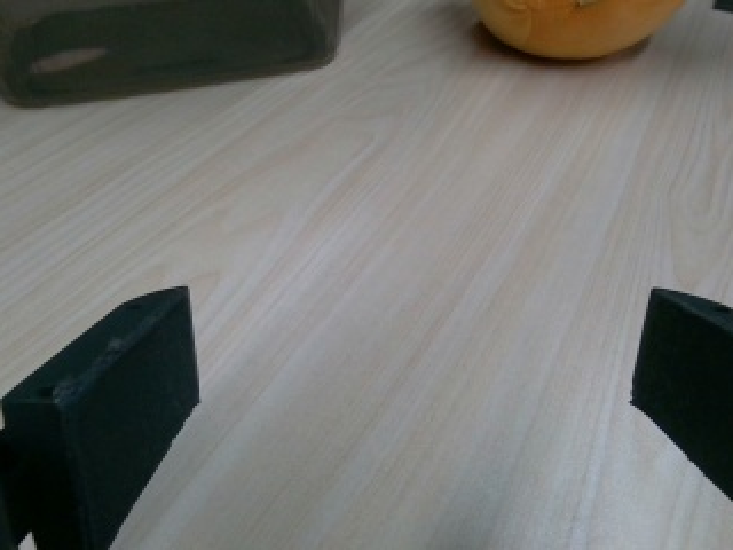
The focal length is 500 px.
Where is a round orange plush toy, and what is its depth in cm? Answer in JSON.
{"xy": [564, 28], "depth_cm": 29.0}
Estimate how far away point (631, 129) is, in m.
0.277
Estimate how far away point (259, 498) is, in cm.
14.7
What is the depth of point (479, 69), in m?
0.313
